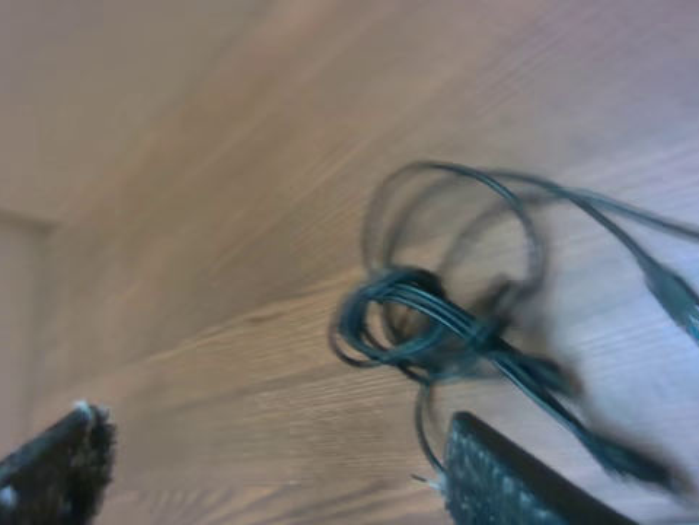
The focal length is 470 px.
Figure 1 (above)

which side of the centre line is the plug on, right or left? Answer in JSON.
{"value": "right"}
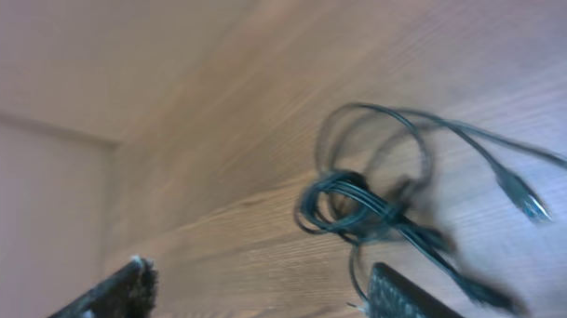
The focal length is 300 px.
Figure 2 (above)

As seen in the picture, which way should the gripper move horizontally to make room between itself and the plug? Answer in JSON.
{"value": "left"}
